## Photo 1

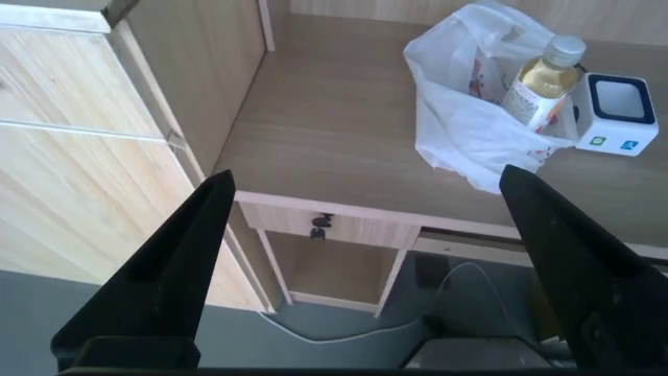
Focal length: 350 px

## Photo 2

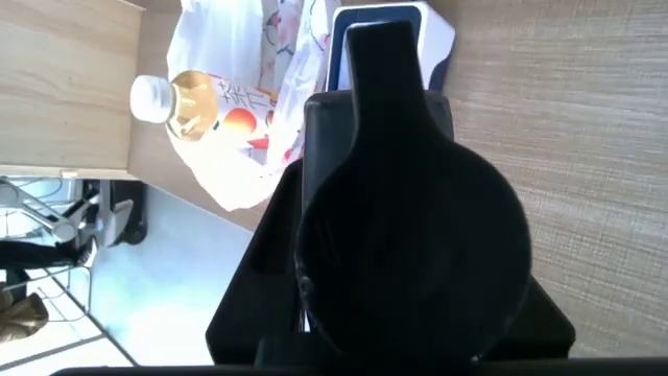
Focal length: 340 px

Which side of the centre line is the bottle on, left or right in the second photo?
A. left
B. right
A.
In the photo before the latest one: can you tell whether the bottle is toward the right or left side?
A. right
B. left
A.
